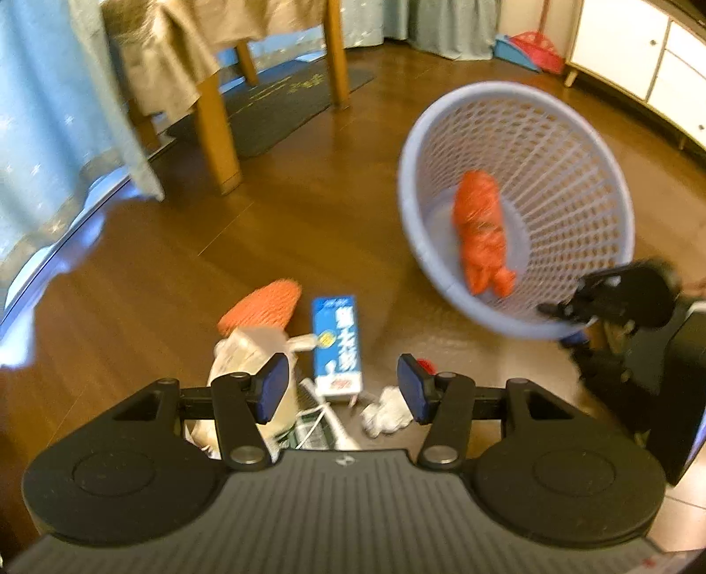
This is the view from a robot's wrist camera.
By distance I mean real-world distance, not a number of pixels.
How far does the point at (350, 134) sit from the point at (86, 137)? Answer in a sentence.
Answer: The Euclidean distance from the point at (86, 137) to the point at (350, 134) measures 60.4cm.
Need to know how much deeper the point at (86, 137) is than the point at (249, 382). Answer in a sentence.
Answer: In this image, the point at (86, 137) is behind the point at (249, 382) by roughly 40.2cm.
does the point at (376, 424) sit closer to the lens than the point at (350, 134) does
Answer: Yes.
